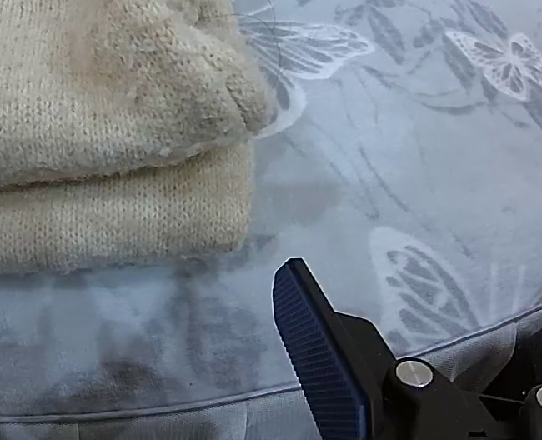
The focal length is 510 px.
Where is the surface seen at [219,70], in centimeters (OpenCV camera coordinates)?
(-1.1, -3.5, 11.8)

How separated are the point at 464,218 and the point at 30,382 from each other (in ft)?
0.561

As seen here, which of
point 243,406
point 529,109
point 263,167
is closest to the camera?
point 243,406

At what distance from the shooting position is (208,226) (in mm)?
149

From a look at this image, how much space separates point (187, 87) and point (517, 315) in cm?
16.4

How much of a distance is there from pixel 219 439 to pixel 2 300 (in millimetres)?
86

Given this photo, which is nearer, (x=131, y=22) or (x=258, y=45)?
(x=131, y=22)

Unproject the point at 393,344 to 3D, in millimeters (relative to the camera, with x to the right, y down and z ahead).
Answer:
(44, 44, 176)

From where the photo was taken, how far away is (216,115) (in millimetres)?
121

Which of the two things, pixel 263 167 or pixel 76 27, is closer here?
pixel 76 27

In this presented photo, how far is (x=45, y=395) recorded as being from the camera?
147mm

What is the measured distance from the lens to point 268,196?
0.187 metres

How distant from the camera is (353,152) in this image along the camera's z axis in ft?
0.673

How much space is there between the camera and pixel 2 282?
0.498 ft

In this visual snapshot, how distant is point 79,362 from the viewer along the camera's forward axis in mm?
152

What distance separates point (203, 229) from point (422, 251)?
9.0 cm

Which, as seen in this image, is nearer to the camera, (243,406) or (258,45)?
(243,406)

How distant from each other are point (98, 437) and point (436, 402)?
0.379ft

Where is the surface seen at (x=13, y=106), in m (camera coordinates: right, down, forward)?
(-0.064, -0.028, 0.115)

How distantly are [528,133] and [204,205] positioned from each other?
0.177 m

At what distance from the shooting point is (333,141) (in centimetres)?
20.6

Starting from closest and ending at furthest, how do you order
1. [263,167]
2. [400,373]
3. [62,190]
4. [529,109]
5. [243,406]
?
[400,373] → [62,190] → [243,406] → [263,167] → [529,109]

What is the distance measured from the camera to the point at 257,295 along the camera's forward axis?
0.172 m
